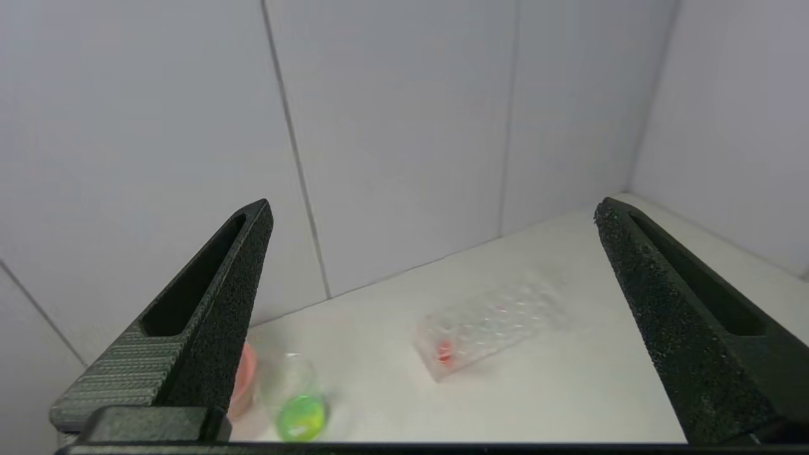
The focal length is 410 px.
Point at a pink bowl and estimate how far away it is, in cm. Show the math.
Location: (245, 397)
Edge pixels: (238, 416), (252, 348)
Span in the image = sqrt((252 - 238)^2 + (416 - 348)^2) = 69 px
Real span ≈ 10.4 cm
Depth = focal length * real span / span in the image = 410 * 10.4 / 69 = 61.8 cm
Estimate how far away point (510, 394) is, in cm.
61.7
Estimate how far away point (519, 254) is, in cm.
87.3
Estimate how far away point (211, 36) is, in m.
0.490
